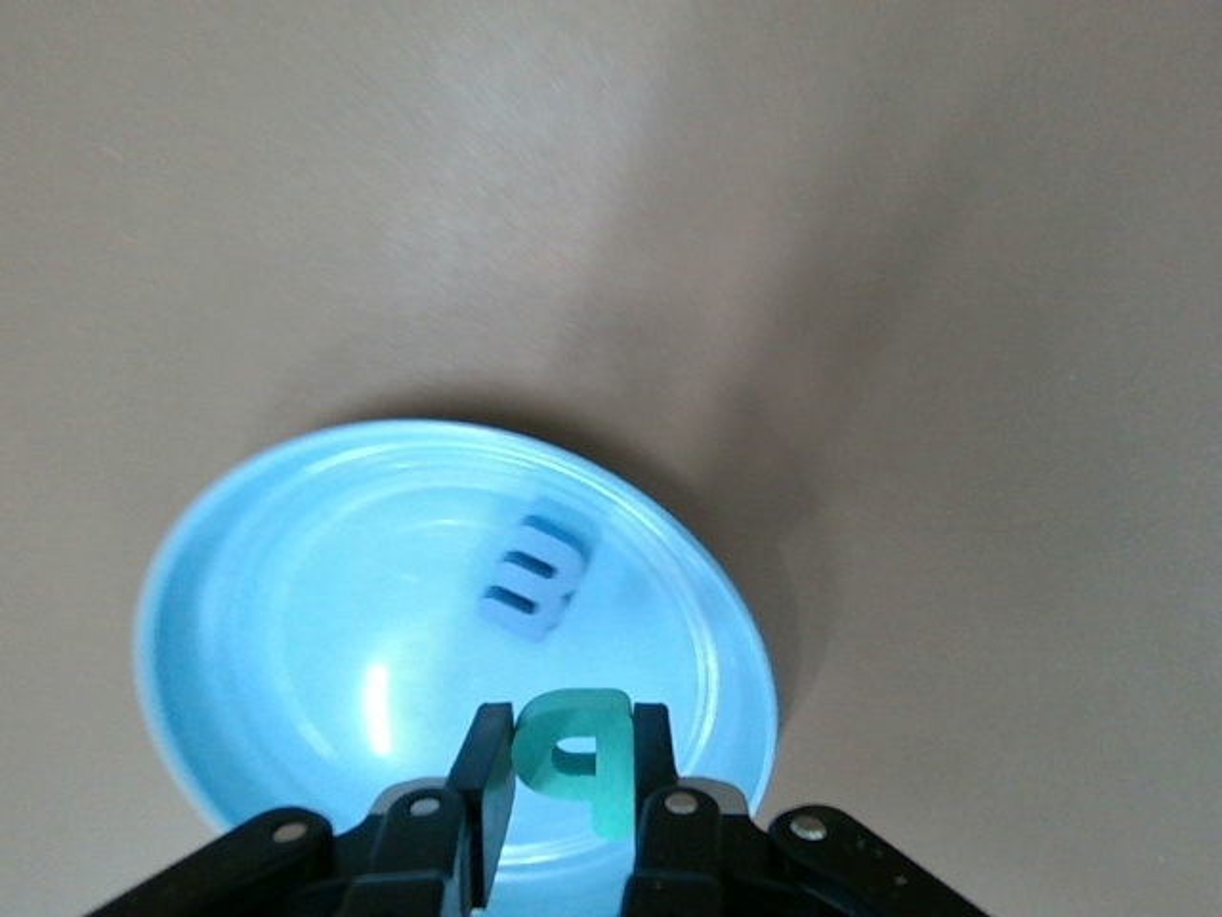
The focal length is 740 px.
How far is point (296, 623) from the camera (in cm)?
23.9
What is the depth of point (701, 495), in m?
0.218
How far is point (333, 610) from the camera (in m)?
0.237
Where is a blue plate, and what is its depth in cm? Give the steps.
Pixel: (350, 593)
Edges: (136, 639), (741, 603)
Span in pixels = sqrt((741 - 136)^2 + (639 - 603)^2) = 606 px
Physical span: about 18.1 cm
Depth = focal length * physical span / span in pixels = 740 * 18.1 / 606 = 22.1 cm
